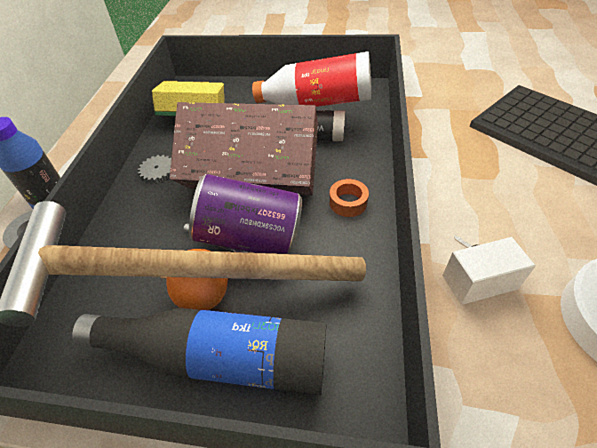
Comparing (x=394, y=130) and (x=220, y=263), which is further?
(x=394, y=130)

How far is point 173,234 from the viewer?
0.49 m

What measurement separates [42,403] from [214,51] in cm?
59.4

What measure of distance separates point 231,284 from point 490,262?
26.4cm

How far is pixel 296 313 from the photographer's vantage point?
1.358ft

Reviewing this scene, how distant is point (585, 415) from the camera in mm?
350

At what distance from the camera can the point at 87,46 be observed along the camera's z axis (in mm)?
1079

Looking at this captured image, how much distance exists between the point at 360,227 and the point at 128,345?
28.4 cm

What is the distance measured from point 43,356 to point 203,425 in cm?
21.9

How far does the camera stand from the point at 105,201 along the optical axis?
52.8 cm

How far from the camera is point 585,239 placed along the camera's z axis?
0.47 metres

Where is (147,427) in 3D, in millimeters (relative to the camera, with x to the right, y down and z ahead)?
(-118, 158, 306)

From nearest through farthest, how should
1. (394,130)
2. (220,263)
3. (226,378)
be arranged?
(226,378), (220,263), (394,130)

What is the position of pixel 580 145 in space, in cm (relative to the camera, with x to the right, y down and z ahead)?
(36.9, -10.3, 54.7)

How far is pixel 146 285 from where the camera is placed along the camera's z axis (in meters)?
0.44

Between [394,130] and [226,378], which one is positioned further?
[394,130]

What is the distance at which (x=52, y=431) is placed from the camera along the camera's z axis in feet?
1.14
